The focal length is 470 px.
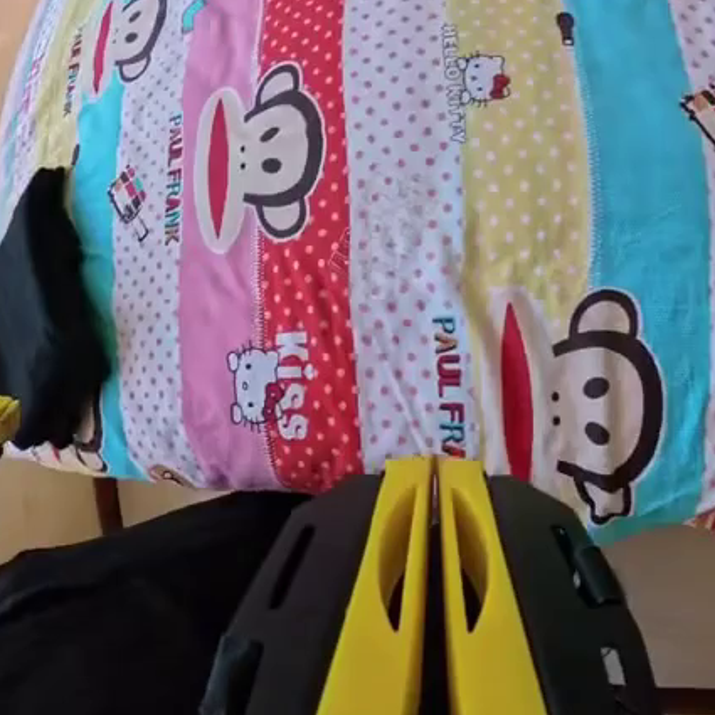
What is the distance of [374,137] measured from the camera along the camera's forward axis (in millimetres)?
415

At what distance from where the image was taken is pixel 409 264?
398 mm

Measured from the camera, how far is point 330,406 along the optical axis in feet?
1.38

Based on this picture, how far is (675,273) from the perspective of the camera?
1.049ft

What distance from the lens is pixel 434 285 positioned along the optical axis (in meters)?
0.39

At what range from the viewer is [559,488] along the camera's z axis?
0.34 m

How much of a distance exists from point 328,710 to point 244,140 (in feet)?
1.70

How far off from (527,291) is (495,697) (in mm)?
344

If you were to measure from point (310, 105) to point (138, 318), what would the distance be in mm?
293

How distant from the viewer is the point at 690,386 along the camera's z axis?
1.010ft

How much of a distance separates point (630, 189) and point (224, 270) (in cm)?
37.7

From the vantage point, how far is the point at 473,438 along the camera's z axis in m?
0.37

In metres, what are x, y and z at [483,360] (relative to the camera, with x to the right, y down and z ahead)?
(0.099, 0.001, 0.367)

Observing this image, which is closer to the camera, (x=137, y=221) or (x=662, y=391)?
(x=662, y=391)

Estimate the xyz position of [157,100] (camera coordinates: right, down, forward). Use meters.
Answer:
(-0.249, -0.327, 0.535)

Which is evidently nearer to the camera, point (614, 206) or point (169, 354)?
point (614, 206)

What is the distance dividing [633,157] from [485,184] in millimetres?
124

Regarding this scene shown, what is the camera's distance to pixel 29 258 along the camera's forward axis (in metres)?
0.53

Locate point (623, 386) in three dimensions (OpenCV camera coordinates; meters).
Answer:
(0.202, 0.014, 0.326)

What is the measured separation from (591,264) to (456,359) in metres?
0.13
